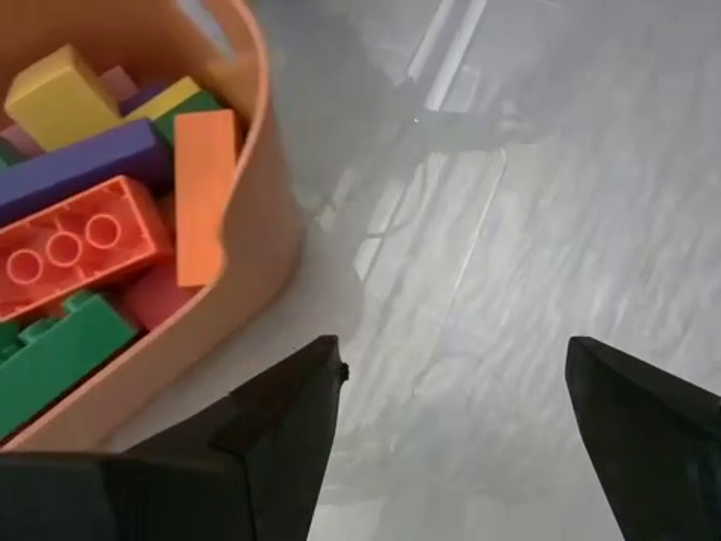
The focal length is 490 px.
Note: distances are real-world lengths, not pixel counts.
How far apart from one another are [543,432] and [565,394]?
2.0cm

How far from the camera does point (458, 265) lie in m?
0.236

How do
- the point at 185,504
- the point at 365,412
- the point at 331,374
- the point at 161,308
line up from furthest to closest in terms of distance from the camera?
the point at 365,412
the point at 161,308
the point at 331,374
the point at 185,504

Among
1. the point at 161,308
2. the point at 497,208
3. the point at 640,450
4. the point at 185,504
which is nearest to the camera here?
the point at 185,504

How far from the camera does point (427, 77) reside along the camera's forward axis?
269mm

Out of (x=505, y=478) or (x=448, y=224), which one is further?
(x=448, y=224)

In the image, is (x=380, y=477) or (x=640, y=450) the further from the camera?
(x=380, y=477)

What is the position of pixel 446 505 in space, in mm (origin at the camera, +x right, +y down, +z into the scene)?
(37, 101, 205)

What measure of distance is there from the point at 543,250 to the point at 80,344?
19.8 cm

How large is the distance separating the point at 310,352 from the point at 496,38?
245 mm

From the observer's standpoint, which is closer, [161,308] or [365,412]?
[161,308]

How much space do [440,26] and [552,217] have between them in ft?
0.429

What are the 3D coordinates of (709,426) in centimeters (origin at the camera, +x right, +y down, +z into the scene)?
(4.7, 2.1, 6.1)

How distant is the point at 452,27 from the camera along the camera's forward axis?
0.277 m

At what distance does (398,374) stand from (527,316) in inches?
2.63

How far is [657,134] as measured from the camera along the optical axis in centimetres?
24.4

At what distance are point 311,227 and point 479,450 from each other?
133 millimetres

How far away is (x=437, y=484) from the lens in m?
0.208

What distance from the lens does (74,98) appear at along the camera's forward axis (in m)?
0.203

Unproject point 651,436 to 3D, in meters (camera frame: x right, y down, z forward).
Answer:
(0.044, 0.025, 0.069)

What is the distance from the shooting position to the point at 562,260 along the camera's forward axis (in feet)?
0.757

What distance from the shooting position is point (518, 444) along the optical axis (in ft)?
0.686

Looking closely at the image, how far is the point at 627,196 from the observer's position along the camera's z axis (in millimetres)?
236
